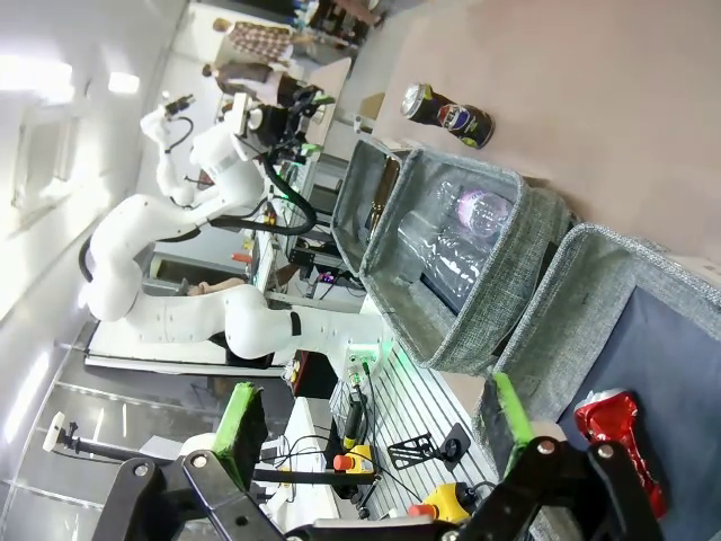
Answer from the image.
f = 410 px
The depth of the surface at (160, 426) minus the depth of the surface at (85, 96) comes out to 2.1 feet.
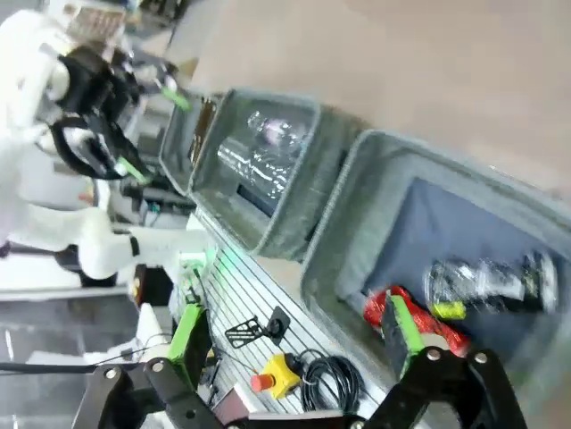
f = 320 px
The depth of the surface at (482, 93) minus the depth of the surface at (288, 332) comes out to -1.3 feet.
